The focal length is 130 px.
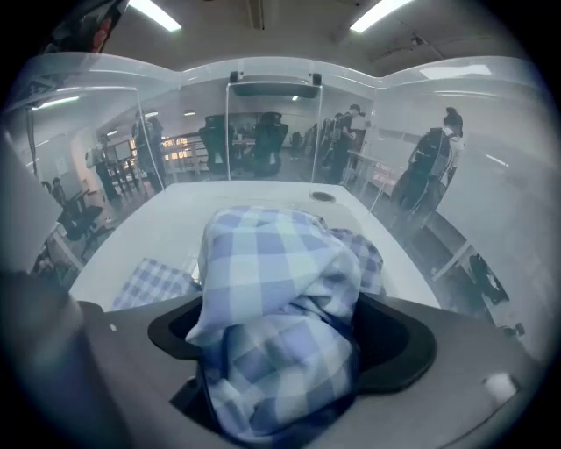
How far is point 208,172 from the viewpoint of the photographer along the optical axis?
1070mm

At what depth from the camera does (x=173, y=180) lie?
3.469ft

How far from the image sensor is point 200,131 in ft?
2.84

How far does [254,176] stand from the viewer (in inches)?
44.23

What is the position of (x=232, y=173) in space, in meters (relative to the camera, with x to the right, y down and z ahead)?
(-0.431, -0.483, 1.103)

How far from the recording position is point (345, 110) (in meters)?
0.83

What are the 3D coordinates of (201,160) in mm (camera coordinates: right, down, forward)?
(-709, -597, 1004)

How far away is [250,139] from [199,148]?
45.8 centimetres

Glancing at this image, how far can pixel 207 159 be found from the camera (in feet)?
3.30

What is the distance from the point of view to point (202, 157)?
3.257ft

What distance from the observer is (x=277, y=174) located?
3.722ft

